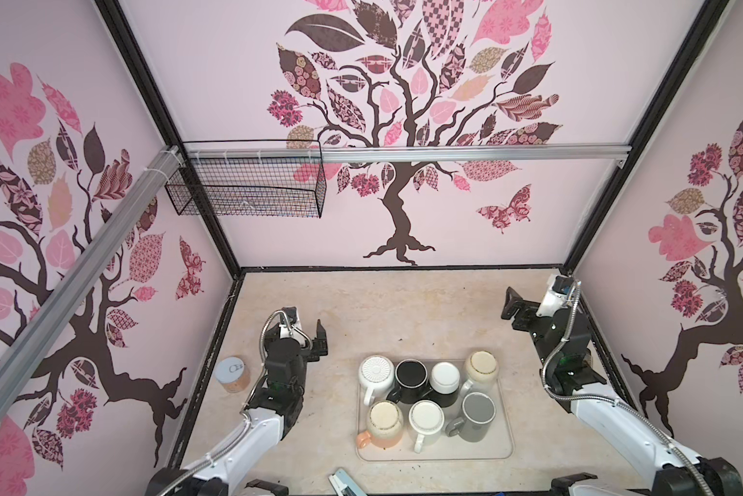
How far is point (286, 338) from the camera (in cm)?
71.1
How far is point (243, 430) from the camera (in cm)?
53.5
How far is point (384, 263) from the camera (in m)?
1.250
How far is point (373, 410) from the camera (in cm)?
81.4
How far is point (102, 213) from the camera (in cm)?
69.3
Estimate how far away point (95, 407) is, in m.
0.676
